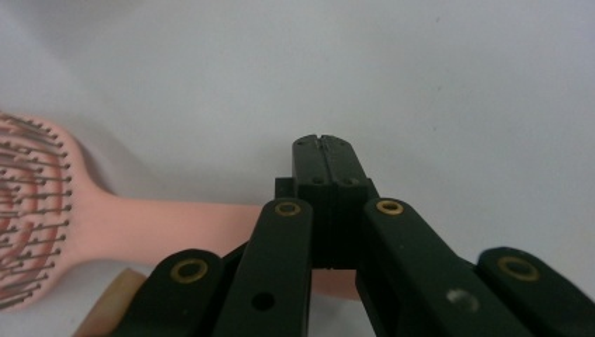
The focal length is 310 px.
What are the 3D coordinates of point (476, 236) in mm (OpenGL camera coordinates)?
(72, -28, -122)

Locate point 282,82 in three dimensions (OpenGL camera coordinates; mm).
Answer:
(-6, 36, -129)

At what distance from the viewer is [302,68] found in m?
0.130

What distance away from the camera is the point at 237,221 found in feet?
0.324

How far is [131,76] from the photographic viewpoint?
12.8cm

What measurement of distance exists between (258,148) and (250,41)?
4.7 cm

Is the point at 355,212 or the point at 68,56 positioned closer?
the point at 355,212

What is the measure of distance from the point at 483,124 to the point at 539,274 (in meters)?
0.088

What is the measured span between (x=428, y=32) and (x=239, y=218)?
0.112m

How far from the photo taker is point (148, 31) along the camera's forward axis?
0.130 metres

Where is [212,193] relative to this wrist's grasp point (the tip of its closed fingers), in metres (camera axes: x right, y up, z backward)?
(-0.043, -0.003, -0.011)

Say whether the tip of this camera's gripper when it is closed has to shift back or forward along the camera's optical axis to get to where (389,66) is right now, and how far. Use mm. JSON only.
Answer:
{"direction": "forward", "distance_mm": 18}

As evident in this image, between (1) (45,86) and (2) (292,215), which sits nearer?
(2) (292,215)

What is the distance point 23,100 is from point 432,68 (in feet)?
0.569

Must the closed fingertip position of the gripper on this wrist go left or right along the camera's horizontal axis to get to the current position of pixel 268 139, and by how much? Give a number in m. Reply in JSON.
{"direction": "left", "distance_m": 0.020}

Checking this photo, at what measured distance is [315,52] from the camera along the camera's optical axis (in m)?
0.131

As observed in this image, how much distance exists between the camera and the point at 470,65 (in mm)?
131

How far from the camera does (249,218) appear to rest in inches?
3.90

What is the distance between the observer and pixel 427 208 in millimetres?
124

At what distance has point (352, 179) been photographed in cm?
8.3

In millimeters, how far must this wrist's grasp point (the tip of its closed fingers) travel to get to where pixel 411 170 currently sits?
41

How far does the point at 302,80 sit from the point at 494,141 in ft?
0.278

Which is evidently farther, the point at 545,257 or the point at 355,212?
the point at 545,257

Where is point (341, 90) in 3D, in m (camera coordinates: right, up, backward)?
(0.019, 0.033, -0.129)

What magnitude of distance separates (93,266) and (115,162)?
0.042 meters
